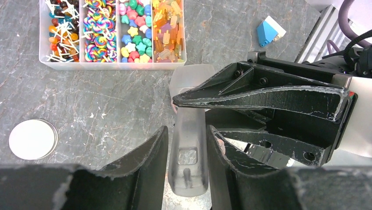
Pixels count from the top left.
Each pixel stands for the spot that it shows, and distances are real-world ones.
- distance between pixel column 196, row 15 and pixel column 336, row 27: 16.8 in.
- pixel column 62, row 123 range from camera: 16.1 in.
- proximity winner pixel column 144, row 155 vs pixel column 330, row 96: Pixel column 144, row 155.
